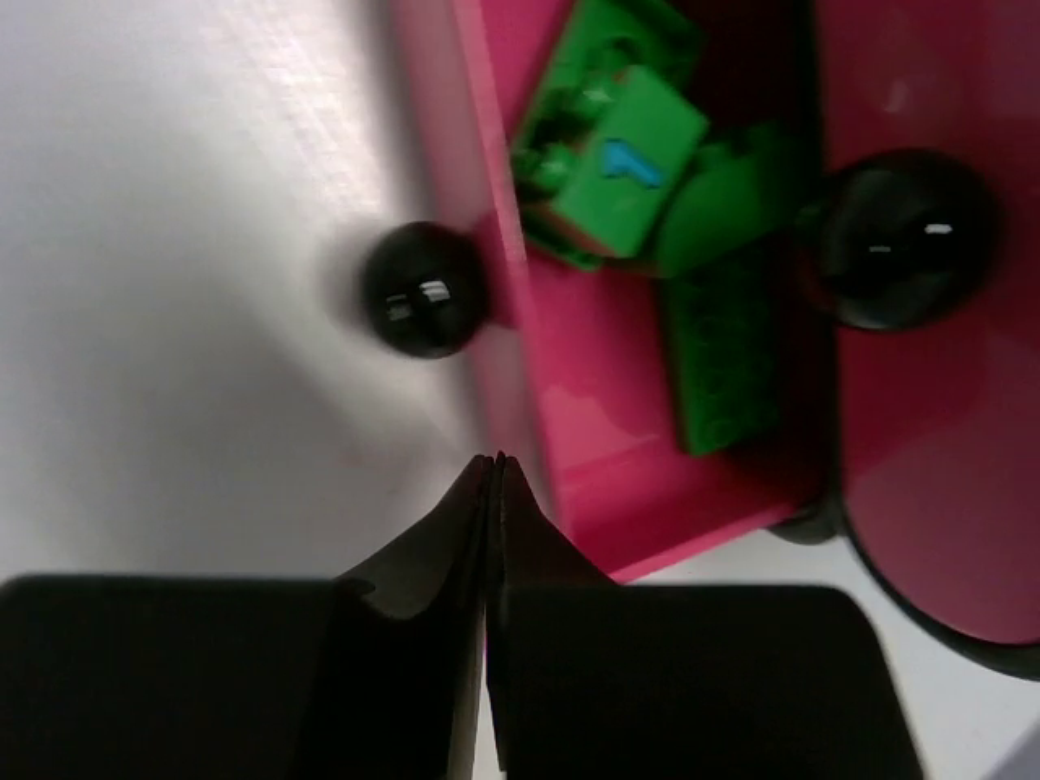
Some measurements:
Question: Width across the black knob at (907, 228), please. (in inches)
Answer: 1.1

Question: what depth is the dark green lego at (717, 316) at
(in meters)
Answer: 0.179

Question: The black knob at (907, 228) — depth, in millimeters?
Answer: 96

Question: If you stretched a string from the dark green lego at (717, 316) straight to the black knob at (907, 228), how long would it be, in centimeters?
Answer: 8.3

